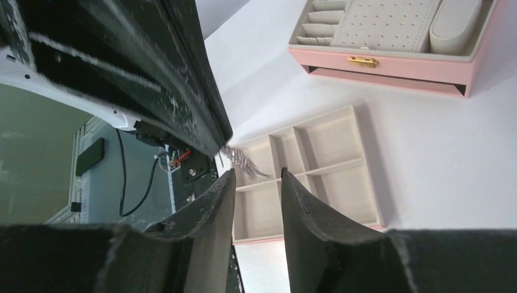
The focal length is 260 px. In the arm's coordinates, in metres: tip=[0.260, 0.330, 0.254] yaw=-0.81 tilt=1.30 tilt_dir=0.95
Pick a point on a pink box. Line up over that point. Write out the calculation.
Pink box: at (438, 73)
Spot straight below the gripper: (257, 176)
Offset right in the picture ≈ 0.111 m
Offset up in the picture ≈ 0.140 m
Picture right, in the arm's axes = (cos(yaw), sin(yaw)) = (cos(-0.81), sin(-0.81)) = (0.689, -0.724)
Picture up, in the arm's axes = (-sin(yaw), cos(yaw)) = (0.724, 0.689)
Move = offset right * picture right + offset up * picture up = 0.111 * (0.689, -0.724) + 0.140 * (0.724, 0.689) = (0.178, 0.016) m
Goal = tip + move = (0.260, 0.330) + (0.178, 0.016) = (0.438, 0.346) m
Length of the move = sqrt(0.178^2 + 0.016^2) = 0.179 m
Lined up before the move (within 0.02 m)? 0.179 >= 0.02, so no
